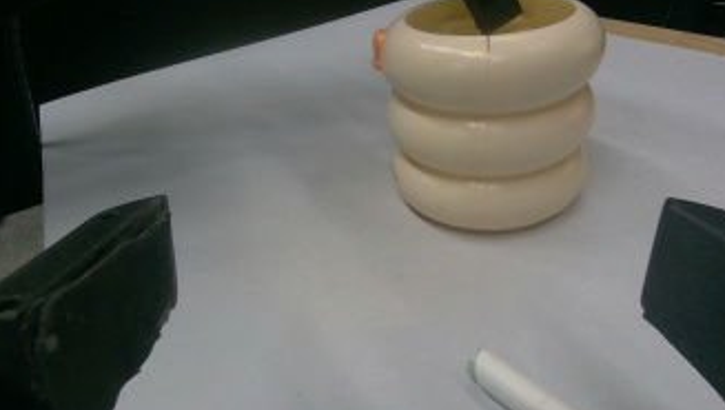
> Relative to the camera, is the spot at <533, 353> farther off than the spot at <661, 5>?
no
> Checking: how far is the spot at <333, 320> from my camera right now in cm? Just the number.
21.4
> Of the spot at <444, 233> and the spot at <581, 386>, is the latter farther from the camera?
no
